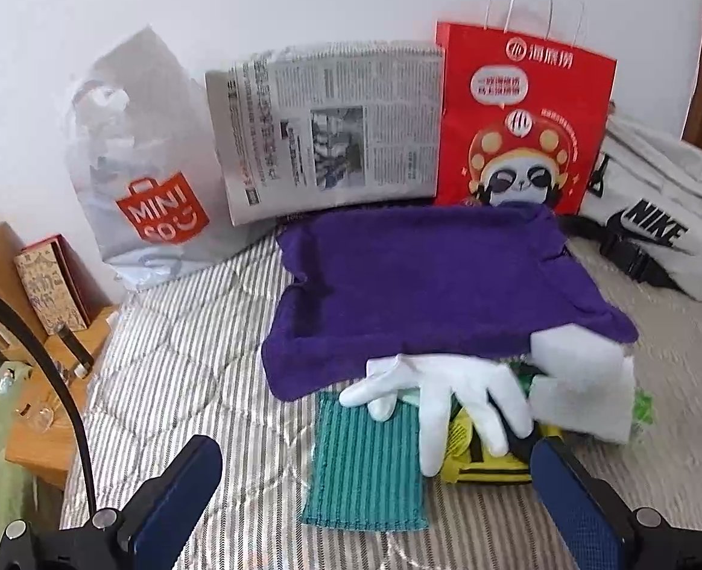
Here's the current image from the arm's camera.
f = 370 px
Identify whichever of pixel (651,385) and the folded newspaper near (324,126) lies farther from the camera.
The folded newspaper near (324,126)
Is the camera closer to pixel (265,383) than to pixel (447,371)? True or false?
False
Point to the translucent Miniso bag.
(142,167)
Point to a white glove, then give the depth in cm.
(437,393), 26.9 centimetres
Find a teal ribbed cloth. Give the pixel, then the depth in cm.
(366,466), 25.3 centimetres
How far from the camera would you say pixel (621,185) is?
40.5 centimetres
